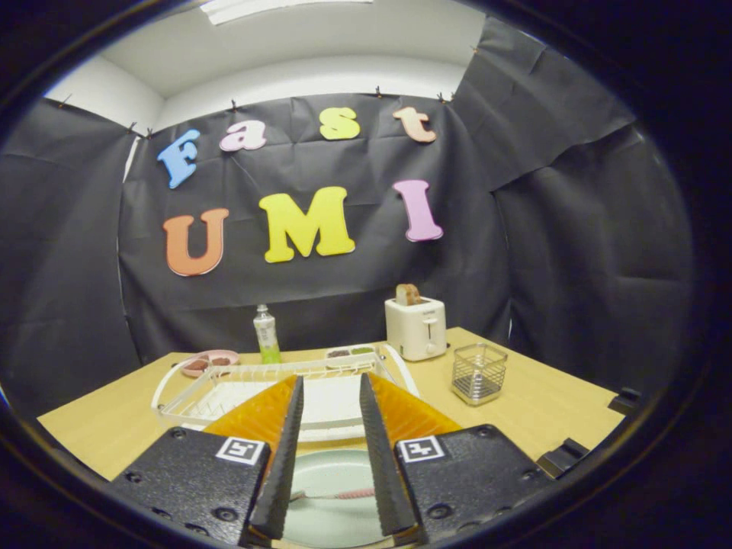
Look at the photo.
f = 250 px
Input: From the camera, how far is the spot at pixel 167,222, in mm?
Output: 773 millimeters
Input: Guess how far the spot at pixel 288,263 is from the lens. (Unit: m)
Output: 0.88 meters
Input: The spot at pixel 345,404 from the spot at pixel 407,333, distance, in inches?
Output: 11 inches
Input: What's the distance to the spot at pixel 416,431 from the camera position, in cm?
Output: 8 centimeters
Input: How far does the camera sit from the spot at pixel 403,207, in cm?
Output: 97 centimeters
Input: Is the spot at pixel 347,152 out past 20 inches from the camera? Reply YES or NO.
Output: YES
